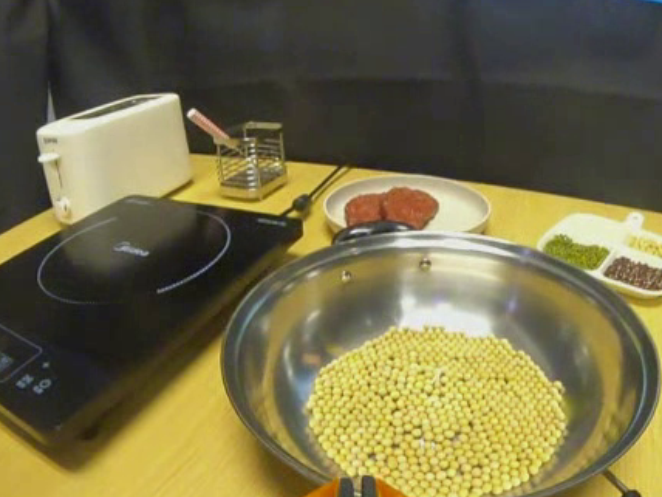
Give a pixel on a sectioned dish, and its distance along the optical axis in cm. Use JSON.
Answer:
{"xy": [613, 254], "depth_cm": 48.1}

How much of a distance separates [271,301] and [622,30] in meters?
0.634

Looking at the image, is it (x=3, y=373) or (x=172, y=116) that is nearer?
(x=3, y=373)

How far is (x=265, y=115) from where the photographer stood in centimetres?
85.7

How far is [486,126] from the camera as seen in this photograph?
0.711m

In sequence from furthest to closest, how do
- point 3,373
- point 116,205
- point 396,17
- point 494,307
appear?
point 396,17, point 116,205, point 494,307, point 3,373

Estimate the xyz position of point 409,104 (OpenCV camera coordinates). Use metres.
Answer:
(0.120, -0.258, 0.748)

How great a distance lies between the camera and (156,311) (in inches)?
14.03

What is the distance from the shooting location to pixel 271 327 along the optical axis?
1.117 ft

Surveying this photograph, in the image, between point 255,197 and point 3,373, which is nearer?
point 3,373

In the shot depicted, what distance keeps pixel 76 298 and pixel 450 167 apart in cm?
59.3

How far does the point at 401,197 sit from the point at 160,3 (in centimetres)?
66.5

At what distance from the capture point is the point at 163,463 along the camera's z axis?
0.276m

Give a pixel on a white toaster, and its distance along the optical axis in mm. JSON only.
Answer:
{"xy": [115, 150], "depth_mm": 607}

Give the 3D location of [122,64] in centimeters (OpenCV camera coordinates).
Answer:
(-42.9, -43.2, 89.7)

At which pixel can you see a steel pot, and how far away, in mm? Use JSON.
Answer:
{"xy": [358, 307], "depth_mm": 394}

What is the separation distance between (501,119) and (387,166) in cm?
20.9

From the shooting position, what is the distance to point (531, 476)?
0.247 meters

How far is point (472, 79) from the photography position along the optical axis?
2.261ft

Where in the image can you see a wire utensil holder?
[252,158]

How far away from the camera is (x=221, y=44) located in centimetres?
82.0

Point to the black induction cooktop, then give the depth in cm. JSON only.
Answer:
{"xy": [110, 307], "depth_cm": 36.1}
